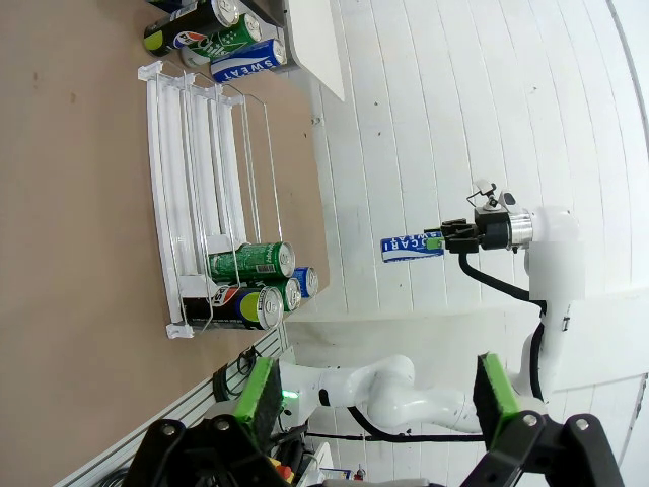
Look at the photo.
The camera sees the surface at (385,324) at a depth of 6.6 feet.
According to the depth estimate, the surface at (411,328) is 6.4 feet from the camera.
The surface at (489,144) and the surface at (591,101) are 2.2 feet apart.
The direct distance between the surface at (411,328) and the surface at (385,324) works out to 0.5 feet.
